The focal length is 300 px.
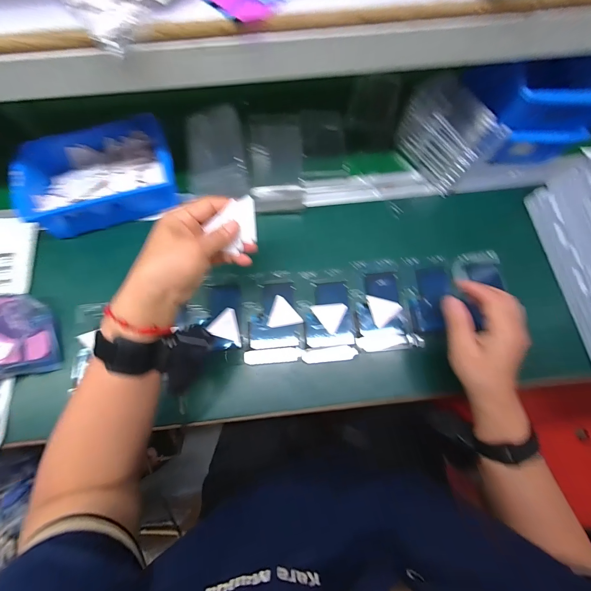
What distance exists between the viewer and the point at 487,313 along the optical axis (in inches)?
12.52

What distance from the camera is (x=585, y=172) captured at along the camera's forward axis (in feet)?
1.25

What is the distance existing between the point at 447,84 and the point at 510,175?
0.19m

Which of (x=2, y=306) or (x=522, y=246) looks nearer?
(x=2, y=306)

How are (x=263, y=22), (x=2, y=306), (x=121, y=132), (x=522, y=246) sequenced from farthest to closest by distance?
(x=522, y=246)
(x=121, y=132)
(x=2, y=306)
(x=263, y=22)

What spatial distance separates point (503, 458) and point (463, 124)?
44.4 centimetres

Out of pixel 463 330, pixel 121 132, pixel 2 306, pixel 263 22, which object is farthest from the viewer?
pixel 121 132

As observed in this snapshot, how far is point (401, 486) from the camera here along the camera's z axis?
0.37 m

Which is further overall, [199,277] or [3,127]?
[3,127]

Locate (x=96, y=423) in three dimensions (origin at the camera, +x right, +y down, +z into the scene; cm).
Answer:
(-17.4, 11.2, 26.2)

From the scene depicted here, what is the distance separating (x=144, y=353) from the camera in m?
0.28

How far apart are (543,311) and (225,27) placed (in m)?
0.56

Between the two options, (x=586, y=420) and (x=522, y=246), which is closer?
(x=522, y=246)

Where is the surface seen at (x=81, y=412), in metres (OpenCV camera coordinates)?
(-0.187, 0.102, 0.261)

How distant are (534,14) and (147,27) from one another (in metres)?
0.35

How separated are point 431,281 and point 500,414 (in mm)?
187

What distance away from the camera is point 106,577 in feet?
0.60

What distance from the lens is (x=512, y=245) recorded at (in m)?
0.50

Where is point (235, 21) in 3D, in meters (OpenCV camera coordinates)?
(-0.051, -0.237, 0.258)

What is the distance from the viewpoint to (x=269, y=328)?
0.41 metres

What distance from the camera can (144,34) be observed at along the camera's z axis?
25.2 cm

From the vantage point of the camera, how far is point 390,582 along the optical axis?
182 mm
